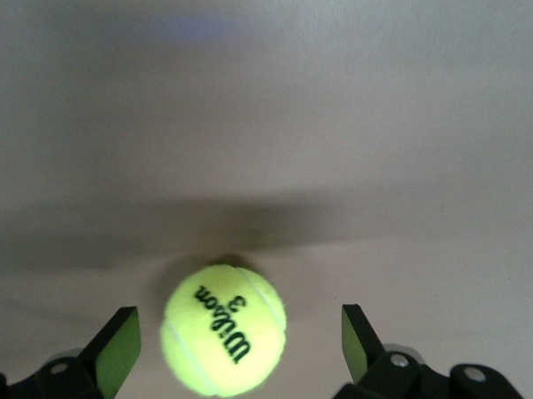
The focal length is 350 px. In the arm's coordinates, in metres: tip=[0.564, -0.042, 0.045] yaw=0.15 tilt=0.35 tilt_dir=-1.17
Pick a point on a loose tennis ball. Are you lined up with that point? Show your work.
Loose tennis ball: pixel (225, 330)
Going straight down, the gripper lands at: (240, 296)
Offset right in the image ≈ -0.008 m
Offset up in the image ≈ -0.009 m
Image right, in the arm's axes = (cos(yaw), sin(yaw)) = (cos(0.15), sin(0.15)) = (0.989, 0.149)
Image up, in the arm's axes = (-sin(yaw), cos(yaw)) = (-0.149, 0.989)
Move = offset right × image right + offset up × image up = -0.008 × (0.989, 0.149) + (-0.009) × (-0.149, 0.989) = (-0.007, -0.010) m
Goal = tip + move = (0.564, -0.042) + (-0.007, -0.010) = (0.557, -0.052) m
Length of the move = √((-0.007)² + (-0.010)²) = 0.012 m
Lined up (within 0.02 m)? 0.012 < 0.02, so yes
